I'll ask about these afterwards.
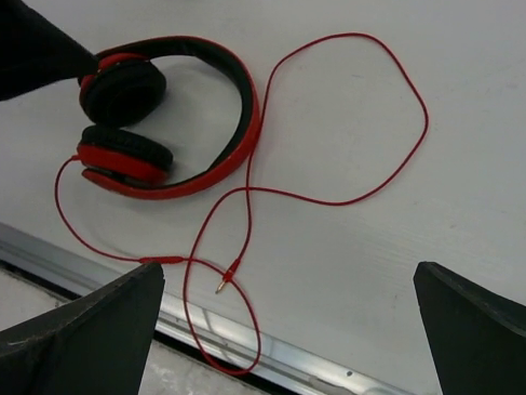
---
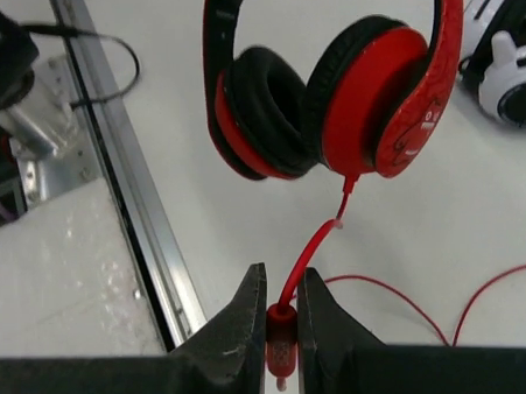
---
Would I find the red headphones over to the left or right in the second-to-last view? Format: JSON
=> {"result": "left"}
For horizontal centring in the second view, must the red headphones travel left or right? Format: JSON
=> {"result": "left"}
